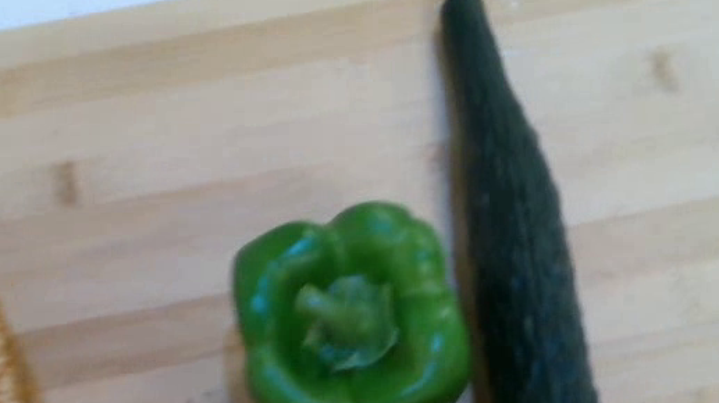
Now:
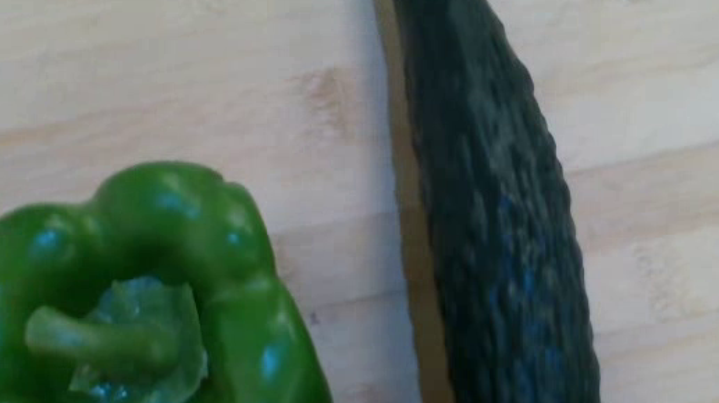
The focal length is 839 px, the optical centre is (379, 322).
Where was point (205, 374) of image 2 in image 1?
[394, 342]
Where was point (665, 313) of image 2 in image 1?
[697, 321]
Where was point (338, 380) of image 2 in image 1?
hidden
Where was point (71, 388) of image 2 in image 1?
[304, 343]
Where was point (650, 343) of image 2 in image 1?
[686, 343]
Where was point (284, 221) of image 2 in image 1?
hidden
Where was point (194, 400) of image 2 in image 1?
[384, 356]
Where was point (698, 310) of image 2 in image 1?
out of view
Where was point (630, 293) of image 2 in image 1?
[670, 306]
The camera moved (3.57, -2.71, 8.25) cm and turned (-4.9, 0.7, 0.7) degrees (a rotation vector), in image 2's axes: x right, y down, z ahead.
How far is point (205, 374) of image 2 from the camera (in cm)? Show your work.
In image 1: (394, 342)
Lens distortion: small
Corrected for the turn = (394, 342) rotated by (4.9, -0.7, -0.7) degrees = (384, 270)
Disparity in x = 384 - 205 = 179 px
Pixels from centre = 384 - 379 = 5 px
Depth = (focal length * move right - pixels from centre * move ahead) / disparity = (839 * 3.57 - 5 * 8.25) / 179 = (2995.23 - 41.25) / 179 = 2953.98 / 179 = 16.5 cm
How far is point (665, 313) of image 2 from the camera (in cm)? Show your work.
In image 1: (697, 321)
Lens distortion: small
Corrected for the turn = (697, 321) rotated by (4.9, -0.7, -0.7) degrees = (686, 245)
Disparity in y = 245 - 313 = -68 px
Pixels from centre = 245 - 322 = -77 px
Depth = (focal length * move down - pixels from centre * move ahead) / disparity = (839 * (-2.71) - (-77) * 8.25) / (-68) = (-2273.69 - (-635.25)) / (-68) = -1638.44 / (-68) = 24.1 cm
